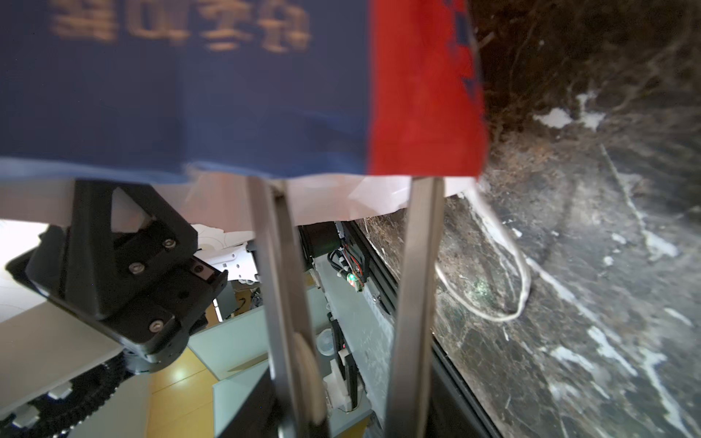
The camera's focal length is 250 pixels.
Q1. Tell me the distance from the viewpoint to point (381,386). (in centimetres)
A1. ~50.7 centimetres

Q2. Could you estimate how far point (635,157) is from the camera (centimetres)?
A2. ~8.8 centimetres

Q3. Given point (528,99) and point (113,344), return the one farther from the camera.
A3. Point (113,344)

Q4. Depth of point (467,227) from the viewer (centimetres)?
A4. ~17.0 centimetres

